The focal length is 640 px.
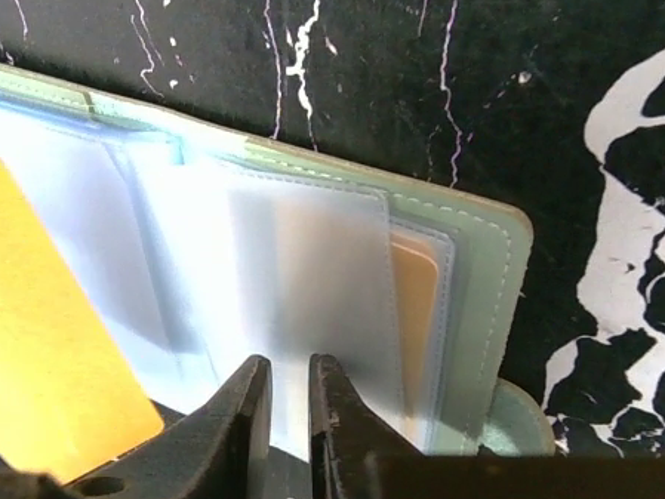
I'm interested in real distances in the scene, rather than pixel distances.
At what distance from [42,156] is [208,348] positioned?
67 millimetres

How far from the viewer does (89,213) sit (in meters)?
0.170

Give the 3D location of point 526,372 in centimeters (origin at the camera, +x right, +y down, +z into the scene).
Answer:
(3.9, 2.5, 12.7)

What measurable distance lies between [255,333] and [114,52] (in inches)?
2.87

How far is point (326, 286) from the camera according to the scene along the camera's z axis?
0.139 meters

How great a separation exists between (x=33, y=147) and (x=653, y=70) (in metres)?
0.146

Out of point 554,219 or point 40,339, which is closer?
point 554,219

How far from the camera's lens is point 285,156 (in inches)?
5.03

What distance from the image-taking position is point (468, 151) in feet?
0.356

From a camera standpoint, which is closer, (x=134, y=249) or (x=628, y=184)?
(x=628, y=184)

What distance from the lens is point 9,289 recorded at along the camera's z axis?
0.125 m

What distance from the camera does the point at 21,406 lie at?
13.7 cm

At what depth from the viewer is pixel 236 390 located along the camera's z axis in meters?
0.117

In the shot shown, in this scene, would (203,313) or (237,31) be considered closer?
(237,31)

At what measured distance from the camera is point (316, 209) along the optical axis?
0.425 ft

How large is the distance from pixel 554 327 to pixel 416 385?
0.036 metres

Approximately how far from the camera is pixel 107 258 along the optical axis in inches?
6.98

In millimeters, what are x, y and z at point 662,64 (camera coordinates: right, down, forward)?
(43, -24, 86)

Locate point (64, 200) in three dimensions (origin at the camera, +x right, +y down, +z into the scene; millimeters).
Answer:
(-72, -13, 173)

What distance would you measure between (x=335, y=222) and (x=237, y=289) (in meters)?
0.039

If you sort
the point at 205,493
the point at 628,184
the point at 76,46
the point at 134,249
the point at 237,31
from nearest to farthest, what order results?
1. the point at 205,493
2. the point at 628,184
3. the point at 237,31
4. the point at 76,46
5. the point at 134,249

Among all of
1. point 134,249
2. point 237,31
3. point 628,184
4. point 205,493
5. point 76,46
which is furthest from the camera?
point 134,249

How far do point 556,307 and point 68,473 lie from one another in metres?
0.120
